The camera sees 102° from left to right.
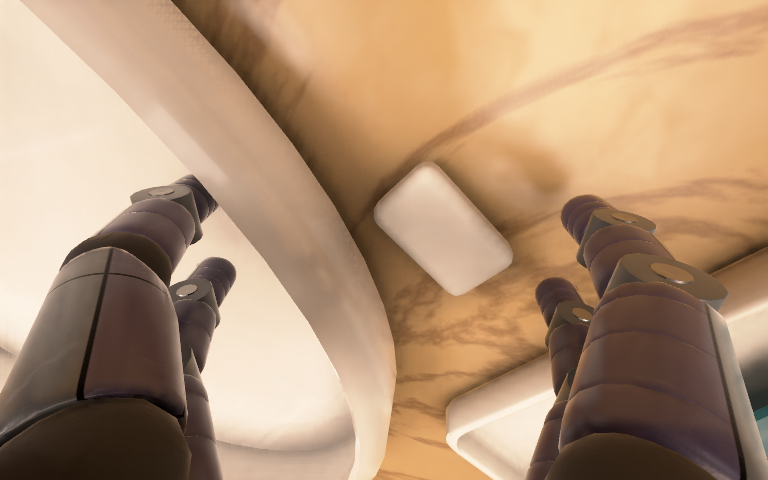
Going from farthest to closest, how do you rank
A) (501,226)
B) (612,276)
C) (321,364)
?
1. (321,364)
2. (501,226)
3. (612,276)

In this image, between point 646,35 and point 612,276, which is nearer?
point 612,276

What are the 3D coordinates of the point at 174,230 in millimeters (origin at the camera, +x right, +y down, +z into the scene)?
(-67, -3, 99)

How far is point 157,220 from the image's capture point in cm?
9.6

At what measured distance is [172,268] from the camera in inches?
3.73

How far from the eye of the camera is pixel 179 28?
131mm

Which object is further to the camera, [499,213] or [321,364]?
[321,364]

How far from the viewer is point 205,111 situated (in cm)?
11.7

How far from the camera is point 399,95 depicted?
15.5 centimetres

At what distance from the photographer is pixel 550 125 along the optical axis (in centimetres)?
15.1

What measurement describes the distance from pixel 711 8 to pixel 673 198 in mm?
80

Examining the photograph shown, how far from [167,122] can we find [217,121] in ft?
0.05

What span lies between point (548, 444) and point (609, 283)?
1.87 inches

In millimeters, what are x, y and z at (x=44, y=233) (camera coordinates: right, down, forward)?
(-241, -5, 220)

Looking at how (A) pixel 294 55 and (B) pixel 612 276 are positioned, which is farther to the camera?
(A) pixel 294 55

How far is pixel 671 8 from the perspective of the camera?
124mm

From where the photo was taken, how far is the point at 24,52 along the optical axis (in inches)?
6.27

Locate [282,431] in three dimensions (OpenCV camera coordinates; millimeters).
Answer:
(-96, 182, 295)

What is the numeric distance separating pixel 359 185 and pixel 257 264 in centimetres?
8.5

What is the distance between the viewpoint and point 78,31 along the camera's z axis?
9.9cm

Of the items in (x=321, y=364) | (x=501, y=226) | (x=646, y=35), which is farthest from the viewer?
(x=321, y=364)

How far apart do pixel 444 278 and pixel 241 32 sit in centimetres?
16.4

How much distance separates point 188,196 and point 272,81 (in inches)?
3.25
